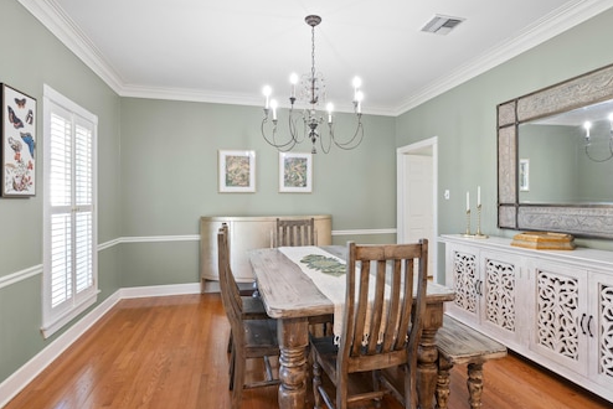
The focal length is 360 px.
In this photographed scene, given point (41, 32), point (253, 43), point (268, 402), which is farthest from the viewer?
point (253, 43)

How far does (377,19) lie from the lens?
2.86 meters

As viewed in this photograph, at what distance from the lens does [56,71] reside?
309cm

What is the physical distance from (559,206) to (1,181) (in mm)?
3896

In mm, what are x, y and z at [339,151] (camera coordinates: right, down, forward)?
(508, -792, 5436)

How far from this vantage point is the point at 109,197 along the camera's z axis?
173 inches

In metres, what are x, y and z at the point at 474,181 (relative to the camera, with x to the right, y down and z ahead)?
(1.80, -0.25, 3.78)

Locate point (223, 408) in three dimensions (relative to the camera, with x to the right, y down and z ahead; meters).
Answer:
(-0.49, 1.24, 2.27)

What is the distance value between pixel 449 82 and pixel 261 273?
319 cm

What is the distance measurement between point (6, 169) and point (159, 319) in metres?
2.16

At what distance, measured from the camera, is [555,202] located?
9.27 ft

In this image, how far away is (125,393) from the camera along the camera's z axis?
8.11 feet

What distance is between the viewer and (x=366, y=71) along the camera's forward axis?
4.02 m

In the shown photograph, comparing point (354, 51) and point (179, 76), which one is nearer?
point (354, 51)

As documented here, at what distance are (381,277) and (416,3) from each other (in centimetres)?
214

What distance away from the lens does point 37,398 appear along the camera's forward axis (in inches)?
96.5

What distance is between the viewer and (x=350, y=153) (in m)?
5.48

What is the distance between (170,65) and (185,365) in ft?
9.79

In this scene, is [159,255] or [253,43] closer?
[253,43]

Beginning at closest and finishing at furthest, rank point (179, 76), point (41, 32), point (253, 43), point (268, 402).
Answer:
point (268, 402) < point (41, 32) < point (253, 43) < point (179, 76)

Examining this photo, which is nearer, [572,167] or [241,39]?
[572,167]

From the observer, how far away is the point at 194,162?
498 centimetres

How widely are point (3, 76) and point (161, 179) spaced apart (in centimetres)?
256
